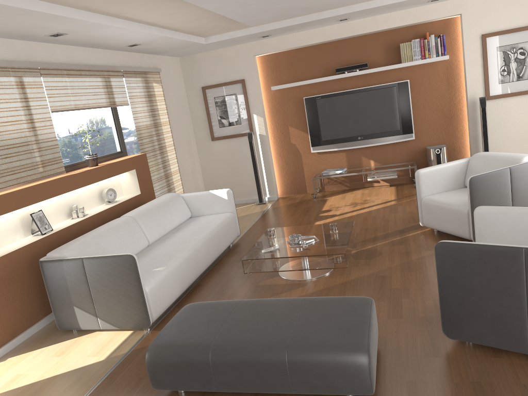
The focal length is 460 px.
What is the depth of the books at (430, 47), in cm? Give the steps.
Edges: (429, 37), (432, 58)
Actual size ≈ 30.0 cm
Size in the image = √((432 - 429)² + (58 - 37)²) = 21 px
Distance from the camera = focal length · actual size / size in the image = 460 · 30.0 / 21 = 657.1 cm
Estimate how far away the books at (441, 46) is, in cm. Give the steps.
Edges: (440, 34), (442, 56)
Actual size ≈ 30.6 cm
Size in the image = √((442 - 440)² + (56 - 34)²) = 22 px
Distance from the camera = focal length · actual size / size in the image = 460 · 30.6 / 22 = 639.8 cm
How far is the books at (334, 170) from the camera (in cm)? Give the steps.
Edges: (321, 172), (346, 170)
Actual size ≈ 39.4 cm
Size in the image = √((346 - 321)² + (172 - 170)²) = 25 px
Distance from the camera = focal length · actual size / size in the image = 460 · 39.4 / 25 = 725.0 cm
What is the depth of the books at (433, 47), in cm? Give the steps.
Edges: (431, 34), (434, 57)
Actual size ≈ 33.7 cm
Size in the image = √((434 - 431)² + (57 - 34)²) = 23 px
Distance from the camera = focal length · actual size / size in the image = 460 · 33.7 / 23 = 674.0 cm
